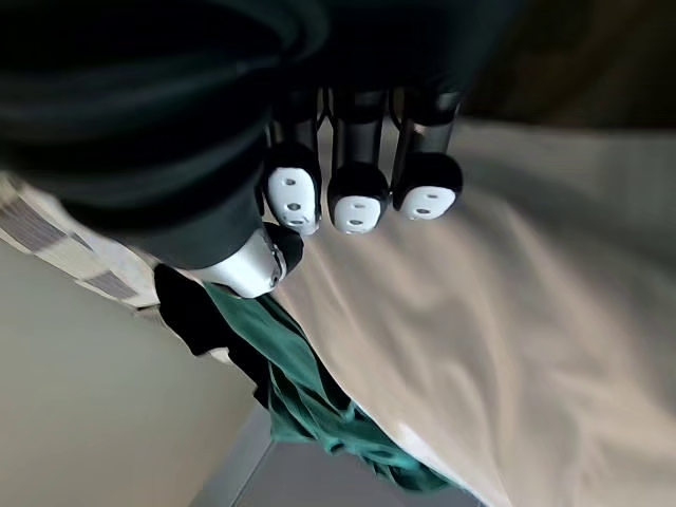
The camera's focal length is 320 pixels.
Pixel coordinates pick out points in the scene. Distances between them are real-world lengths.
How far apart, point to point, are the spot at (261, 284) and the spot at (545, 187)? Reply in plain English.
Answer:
Approximately 5.7 inches.
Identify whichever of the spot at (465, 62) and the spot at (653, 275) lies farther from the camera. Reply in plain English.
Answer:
Probably the spot at (653, 275).
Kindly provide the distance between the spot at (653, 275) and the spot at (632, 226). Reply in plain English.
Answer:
Straight line: 0.8 inches.
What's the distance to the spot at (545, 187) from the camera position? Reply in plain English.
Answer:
I'd estimate 6.1 inches.
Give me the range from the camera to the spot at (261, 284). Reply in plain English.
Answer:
Its depth is about 4.3 inches.
